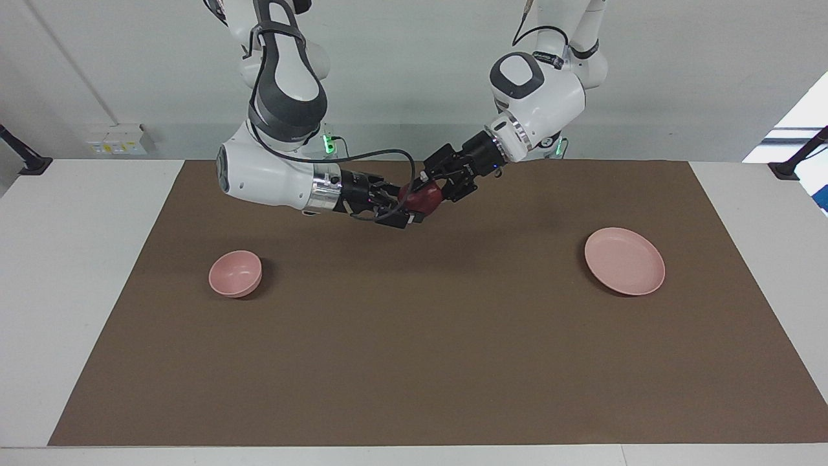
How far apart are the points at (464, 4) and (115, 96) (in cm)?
155.8
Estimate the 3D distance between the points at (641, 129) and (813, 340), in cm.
130.1
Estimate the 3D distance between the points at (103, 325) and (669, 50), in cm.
213.9
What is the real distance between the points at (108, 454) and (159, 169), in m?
0.79
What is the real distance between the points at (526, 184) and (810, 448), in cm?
83.8
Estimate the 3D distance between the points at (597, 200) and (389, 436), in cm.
84.2
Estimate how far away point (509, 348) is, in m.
0.89
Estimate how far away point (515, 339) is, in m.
0.90
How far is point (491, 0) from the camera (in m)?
1.47
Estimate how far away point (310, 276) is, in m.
0.99
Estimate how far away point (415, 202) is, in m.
0.73
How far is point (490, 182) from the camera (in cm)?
120.2
